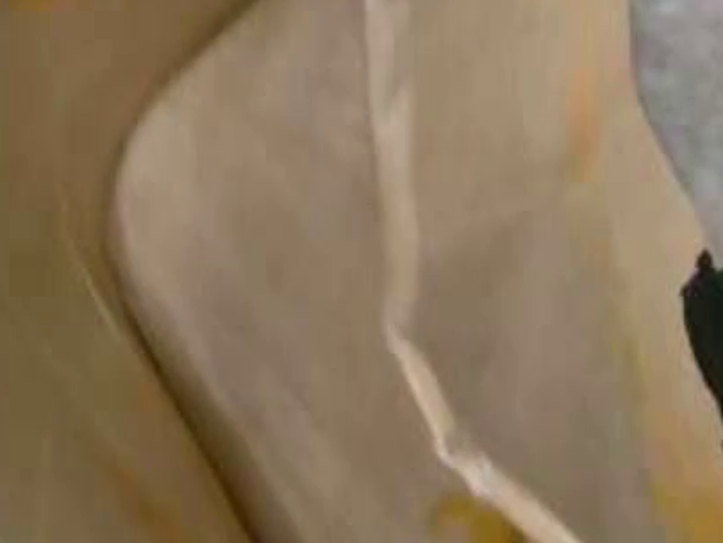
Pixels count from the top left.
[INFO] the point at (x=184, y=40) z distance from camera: 5.6in.
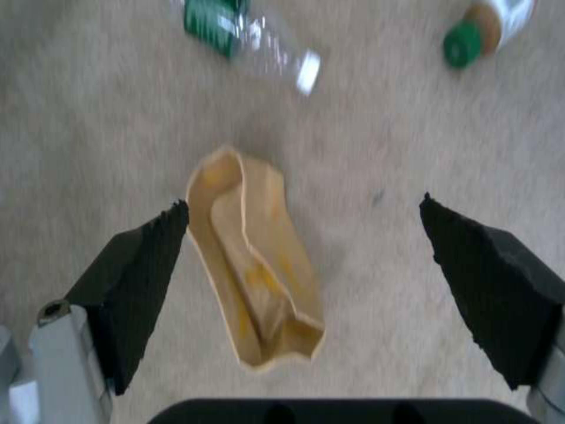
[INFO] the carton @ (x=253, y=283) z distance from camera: 13.1in.
